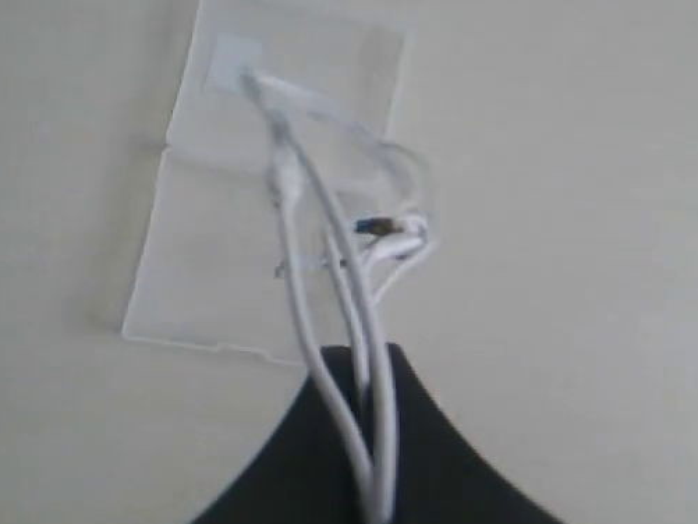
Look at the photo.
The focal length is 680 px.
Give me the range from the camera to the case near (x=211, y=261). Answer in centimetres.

That's 34.3 centimeters.

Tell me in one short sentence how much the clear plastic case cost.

I can't tell from the photo what the case cost.

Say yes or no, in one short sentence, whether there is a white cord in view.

Yes, a white cord is in view.

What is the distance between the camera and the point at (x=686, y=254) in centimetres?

That's 36.3 centimeters.

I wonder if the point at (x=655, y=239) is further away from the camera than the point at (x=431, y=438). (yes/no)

Yes.

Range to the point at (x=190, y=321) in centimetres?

Close to 34.1 centimeters.

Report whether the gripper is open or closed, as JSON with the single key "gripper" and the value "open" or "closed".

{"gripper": "closed"}

